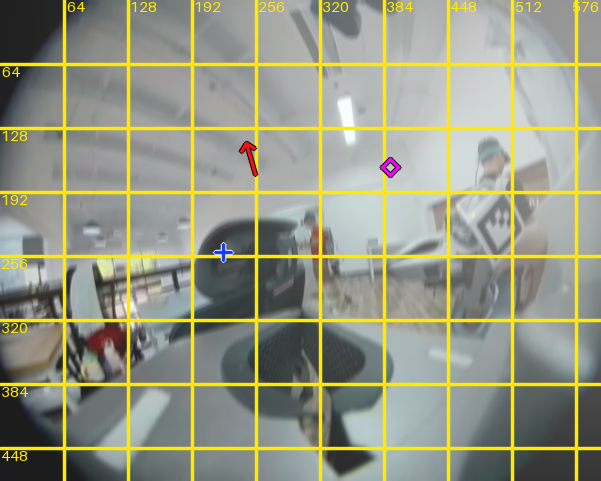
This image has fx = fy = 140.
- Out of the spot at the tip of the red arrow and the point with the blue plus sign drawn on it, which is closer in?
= point with the blue plus sign drawn on it
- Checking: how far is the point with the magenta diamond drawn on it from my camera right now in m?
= 3.00
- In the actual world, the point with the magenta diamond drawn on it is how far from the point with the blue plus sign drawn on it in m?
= 4.08
